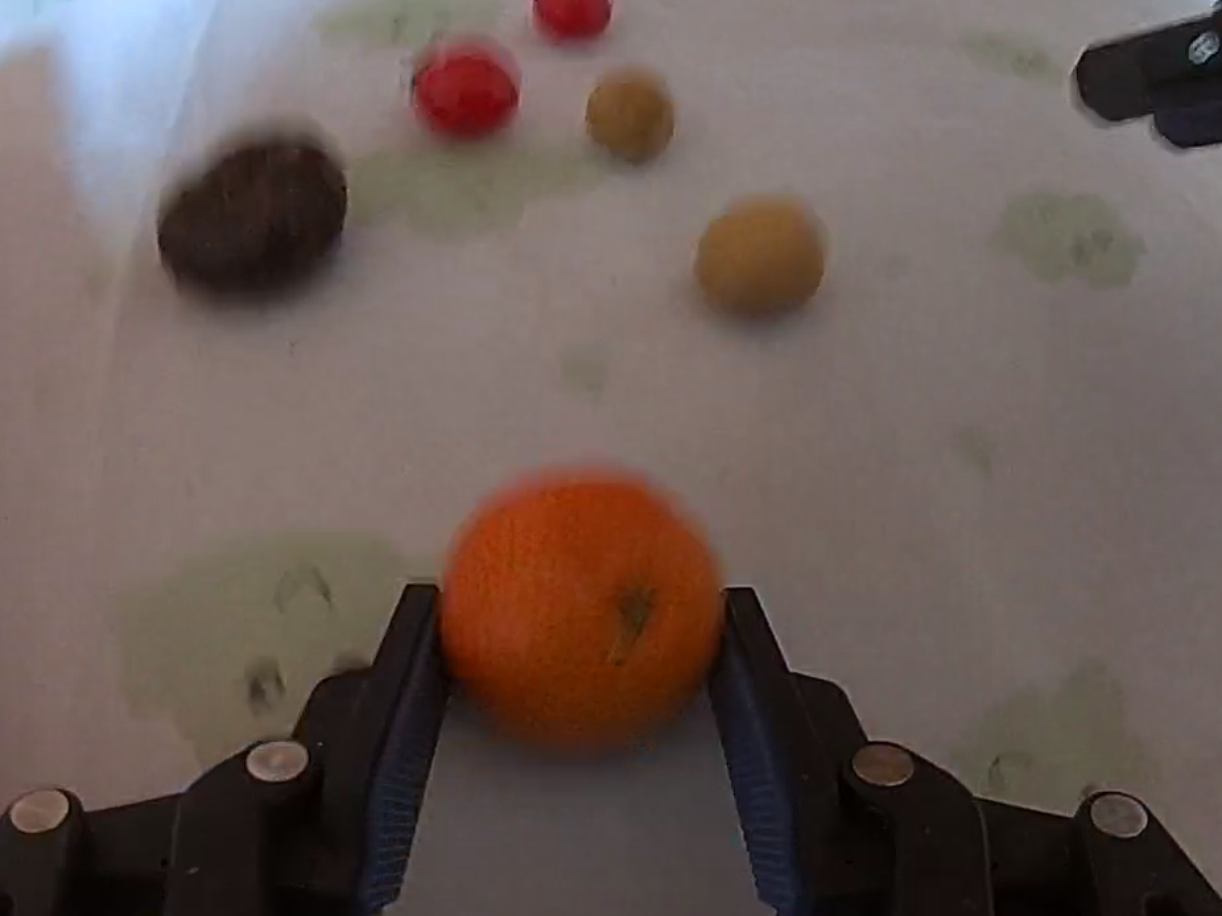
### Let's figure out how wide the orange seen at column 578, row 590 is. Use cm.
Approximately 3.7 centimetres.

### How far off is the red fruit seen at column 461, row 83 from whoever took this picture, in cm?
Approximately 19.7 centimetres.

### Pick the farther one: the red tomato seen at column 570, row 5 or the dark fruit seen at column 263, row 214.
The red tomato.

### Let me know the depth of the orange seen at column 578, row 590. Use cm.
Approximately 9.6 centimetres.

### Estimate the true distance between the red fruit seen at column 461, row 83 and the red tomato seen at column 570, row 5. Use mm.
Approximately 62 millimetres.

